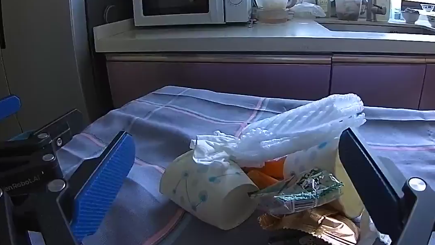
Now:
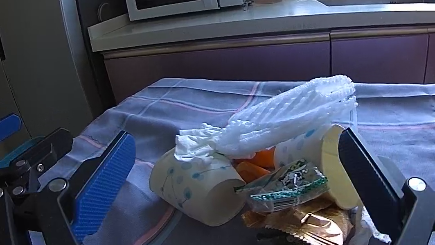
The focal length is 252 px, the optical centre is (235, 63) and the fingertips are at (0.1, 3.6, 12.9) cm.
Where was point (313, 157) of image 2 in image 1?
[327, 167]
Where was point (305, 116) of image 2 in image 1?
[320, 128]
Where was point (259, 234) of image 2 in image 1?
[271, 238]
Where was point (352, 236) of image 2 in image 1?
[359, 240]
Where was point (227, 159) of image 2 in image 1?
[239, 166]
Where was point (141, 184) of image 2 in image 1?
[150, 186]
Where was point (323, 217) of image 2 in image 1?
[336, 220]
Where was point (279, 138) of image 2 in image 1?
[295, 147]
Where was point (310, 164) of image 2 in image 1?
[325, 172]
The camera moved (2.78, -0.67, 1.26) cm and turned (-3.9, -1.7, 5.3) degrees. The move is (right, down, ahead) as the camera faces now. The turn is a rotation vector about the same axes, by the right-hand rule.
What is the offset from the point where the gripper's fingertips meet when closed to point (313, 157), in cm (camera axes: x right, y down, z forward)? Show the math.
Same point in image 1: (327, 167)
Lens distortion: too large to triangulate
Depth: about 17.1 cm
Right of the camera: about 5.8 cm
Down from the camera: about 7.0 cm
Offset = (right, down, depth) - fingertips = (5.8, 7.0, 17.1) - (0.1, 3.6, 12.9) = (5.7, 3.4, 4.2) cm
Between the fingers? no
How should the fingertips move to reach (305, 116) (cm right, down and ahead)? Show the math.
Same point in image 1: (320, 128)
Lens distortion: too large to triangulate
Depth: about 18.2 cm
Right of the camera: about 5.3 cm
Down from the camera: about 4.0 cm
Offset = (right, down, depth) - fingertips = (5.3, 4.0, 18.2) - (0.1, 3.6, 12.9) = (5.2, 0.4, 5.3) cm
Between the fingers? no
